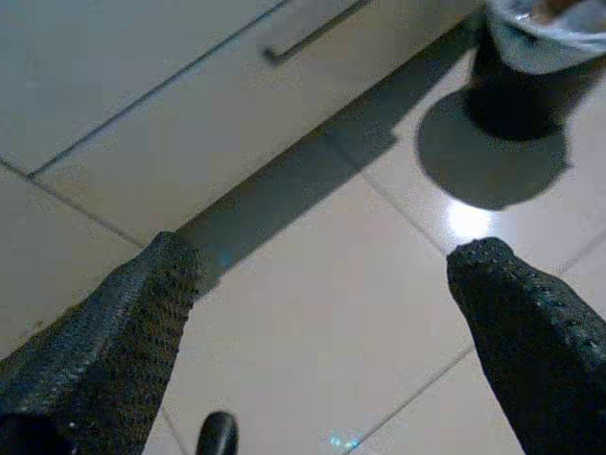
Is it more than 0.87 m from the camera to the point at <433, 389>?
nope

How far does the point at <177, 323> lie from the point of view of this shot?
0.088 m

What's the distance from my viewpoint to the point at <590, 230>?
0.695 m

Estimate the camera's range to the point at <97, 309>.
0.068 m

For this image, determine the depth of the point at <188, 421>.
0.656 m

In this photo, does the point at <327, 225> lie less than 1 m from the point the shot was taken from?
yep

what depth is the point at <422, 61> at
0.867 m

